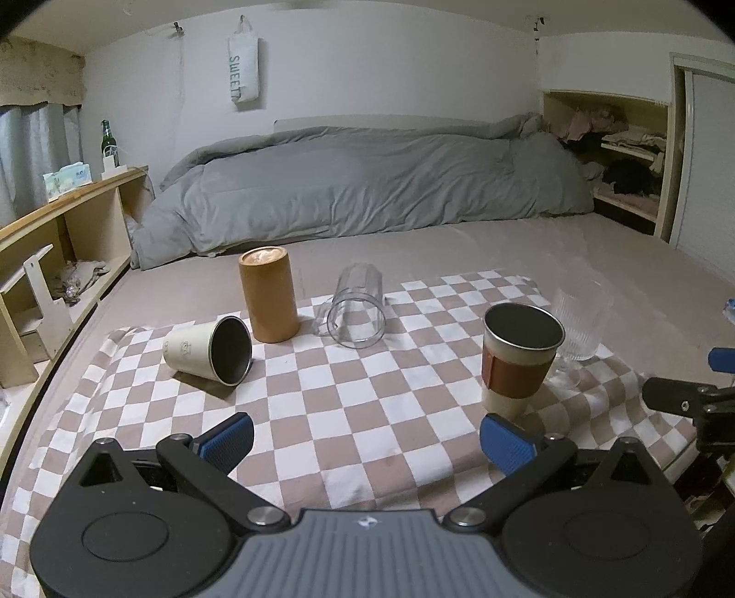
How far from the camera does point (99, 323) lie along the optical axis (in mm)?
630

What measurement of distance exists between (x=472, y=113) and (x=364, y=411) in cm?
161.4

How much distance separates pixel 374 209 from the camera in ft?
3.584

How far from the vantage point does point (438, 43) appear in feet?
3.701

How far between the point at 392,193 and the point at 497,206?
42.3cm

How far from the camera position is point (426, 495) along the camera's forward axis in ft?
0.947

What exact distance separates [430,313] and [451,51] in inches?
58.07

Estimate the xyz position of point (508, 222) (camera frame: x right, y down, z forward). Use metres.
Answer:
(0.545, -0.434, 1.189)

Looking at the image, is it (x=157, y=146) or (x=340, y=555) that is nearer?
(x=340, y=555)

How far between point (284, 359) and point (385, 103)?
1.340 m

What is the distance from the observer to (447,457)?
30.9 centimetres

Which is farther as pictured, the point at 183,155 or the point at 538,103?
the point at 538,103

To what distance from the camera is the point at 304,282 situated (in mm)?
828

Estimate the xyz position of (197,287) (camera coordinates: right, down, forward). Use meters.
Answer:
(-0.426, -0.120, 0.785)

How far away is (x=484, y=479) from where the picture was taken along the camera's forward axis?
11.93 inches

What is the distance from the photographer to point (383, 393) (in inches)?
15.07

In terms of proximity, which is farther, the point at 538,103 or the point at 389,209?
the point at 538,103
